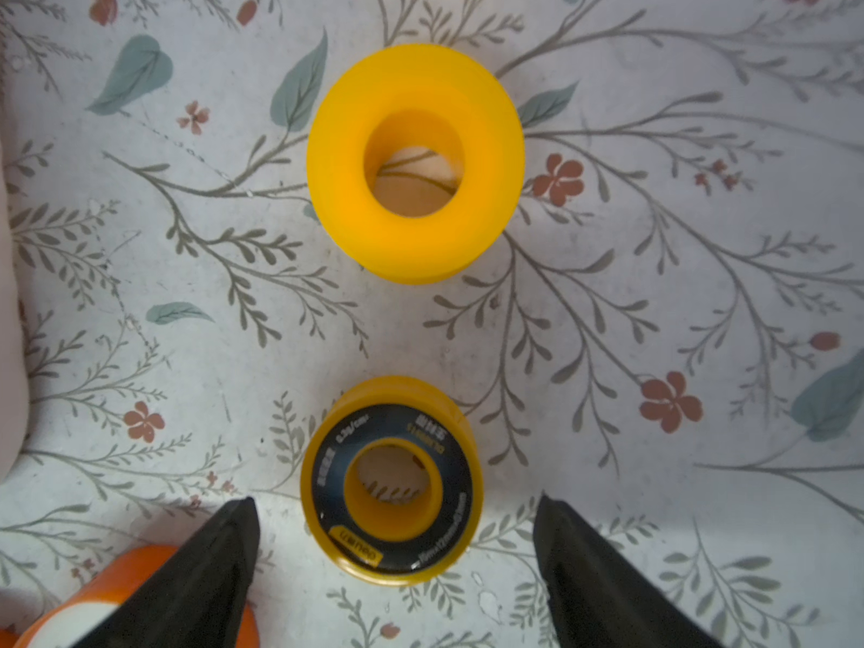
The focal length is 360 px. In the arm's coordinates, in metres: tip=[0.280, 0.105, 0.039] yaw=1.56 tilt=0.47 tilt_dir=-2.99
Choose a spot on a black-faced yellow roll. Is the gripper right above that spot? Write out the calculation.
Black-faced yellow roll: pixel (328, 476)
Where the gripper would land: (403, 474)
Gap right in the image ≈ -0.020 m
Gap up in the image ≈ 0.007 m
Image right, in the arm's axes = (cos(yaw), sin(yaw)) = (cos(1.56), sin(1.56)) = (0.011, 1.000)
Image up, in the arm's axes = (-sin(yaw), cos(yaw)) = (-1.000, 0.011)
Move = gap right * image right + gap up * image up = -0.020 * (0.011, 1.000) + 0.007 * (-1.000, 0.011) = (-0.007, -0.020) m
New position = tip + move = (0.280, 0.105) + (-0.007, -0.020) = (0.273, 0.085) m
Length of the move = sqrt((-0.007)^2 + (-0.020)^2) = 0.021 m
Lined up (within 0.02 m)? 0.021 >= 0.02, so no
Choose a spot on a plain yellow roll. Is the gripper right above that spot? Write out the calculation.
Plain yellow roll: pixel (334, 162)
Where the gripper would land: (403, 474)
Gap right in the image ≈ -0.017 m
Gap up in the image ≈ 0.090 m
Image right, in the arm's axes = (cos(yaw), sin(yaw)) = (cos(1.56), sin(1.56)) = (0.011, 1.000)
Image up, in the arm's axes = (-sin(yaw), cos(yaw)) = (-1.000, 0.011)
Move = gap right * image right + gap up * image up = -0.017 * (0.011, 1.000) + 0.090 * (-1.000, 0.011) = (-0.090, -0.016) m
New position = tip + move = (0.280, 0.105) + (-0.090, -0.016) = (0.190, 0.089) m
Length of the move = sqrt((-0.090)^2 + (-0.016)^2) = 0.091 m
Lined up (within 0.02 m)? 0.091 >= 0.02, so no
